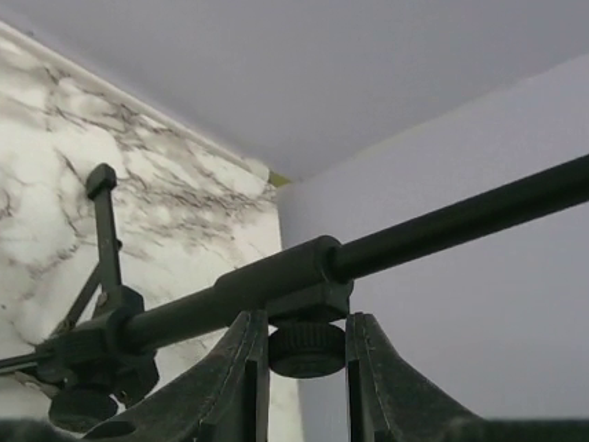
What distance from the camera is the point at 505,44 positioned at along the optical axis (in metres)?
0.356

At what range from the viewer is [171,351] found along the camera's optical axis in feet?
0.983

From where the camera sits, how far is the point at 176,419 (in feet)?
0.251

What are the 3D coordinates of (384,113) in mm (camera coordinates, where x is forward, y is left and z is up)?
(414, -69, 82)

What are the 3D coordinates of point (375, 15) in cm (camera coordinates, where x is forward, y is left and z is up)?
(32.3, -4.8, 12.1)

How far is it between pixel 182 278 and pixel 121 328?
0.130 metres

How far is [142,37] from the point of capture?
1.044ft

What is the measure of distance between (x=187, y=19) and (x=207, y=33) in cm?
1.5

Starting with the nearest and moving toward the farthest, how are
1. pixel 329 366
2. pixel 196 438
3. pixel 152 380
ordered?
pixel 196 438 → pixel 329 366 → pixel 152 380

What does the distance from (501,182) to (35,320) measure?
306mm

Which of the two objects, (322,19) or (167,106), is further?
(167,106)

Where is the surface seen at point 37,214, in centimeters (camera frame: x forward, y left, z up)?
(26.3, 12.1, 0.3)

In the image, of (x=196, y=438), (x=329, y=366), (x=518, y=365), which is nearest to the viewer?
(x=196, y=438)

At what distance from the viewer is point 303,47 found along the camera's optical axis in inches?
13.44

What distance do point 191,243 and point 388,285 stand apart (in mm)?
155

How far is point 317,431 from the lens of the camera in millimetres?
394

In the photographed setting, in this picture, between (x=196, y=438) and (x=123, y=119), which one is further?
(x=123, y=119)

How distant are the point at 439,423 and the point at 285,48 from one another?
11.92 inches

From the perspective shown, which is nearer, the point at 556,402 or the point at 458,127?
the point at 556,402

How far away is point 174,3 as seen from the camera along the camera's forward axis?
30.0cm

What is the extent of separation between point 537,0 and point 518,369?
0.757ft

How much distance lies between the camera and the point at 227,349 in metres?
0.111

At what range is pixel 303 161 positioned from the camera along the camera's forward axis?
46.3 cm
